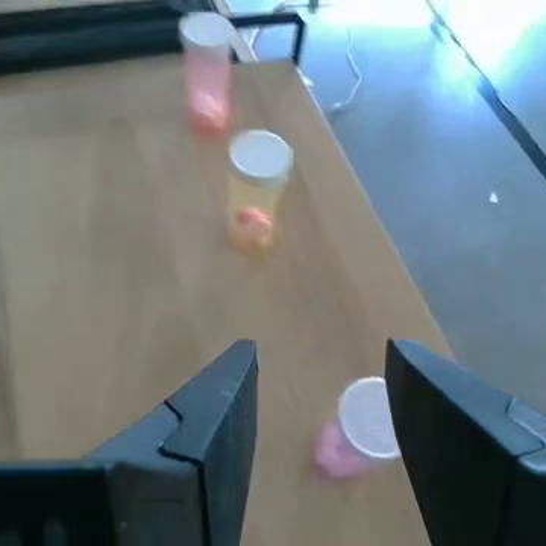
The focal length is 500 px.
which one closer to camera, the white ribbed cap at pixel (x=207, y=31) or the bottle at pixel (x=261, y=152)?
The bottle is closer to the camera.

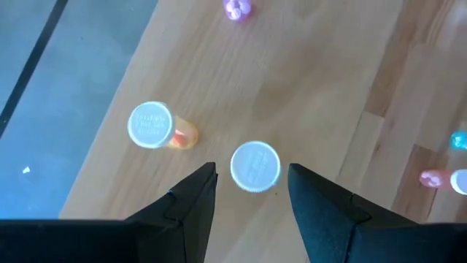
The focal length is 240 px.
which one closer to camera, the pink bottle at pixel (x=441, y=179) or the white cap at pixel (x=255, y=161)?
The white cap is closer to the camera.

